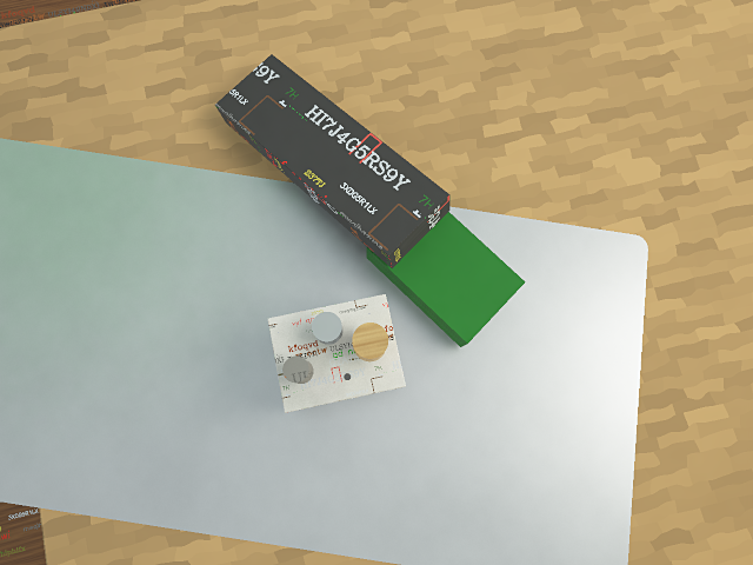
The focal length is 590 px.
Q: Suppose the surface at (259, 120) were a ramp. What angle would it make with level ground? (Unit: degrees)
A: 11
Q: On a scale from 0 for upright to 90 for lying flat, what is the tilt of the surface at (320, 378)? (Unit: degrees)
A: 90
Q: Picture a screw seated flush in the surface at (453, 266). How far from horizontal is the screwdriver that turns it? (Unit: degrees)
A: 90
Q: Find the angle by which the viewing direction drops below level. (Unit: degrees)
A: 79
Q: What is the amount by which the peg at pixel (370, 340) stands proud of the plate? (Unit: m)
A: 0.032
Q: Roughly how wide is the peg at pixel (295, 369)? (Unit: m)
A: 0.017
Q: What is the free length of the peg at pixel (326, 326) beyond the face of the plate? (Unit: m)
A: 0.021
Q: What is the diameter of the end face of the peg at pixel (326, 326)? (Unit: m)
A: 0.020
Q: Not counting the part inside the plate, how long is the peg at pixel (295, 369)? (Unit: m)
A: 0.036
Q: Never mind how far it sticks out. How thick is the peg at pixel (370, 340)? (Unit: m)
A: 0.024
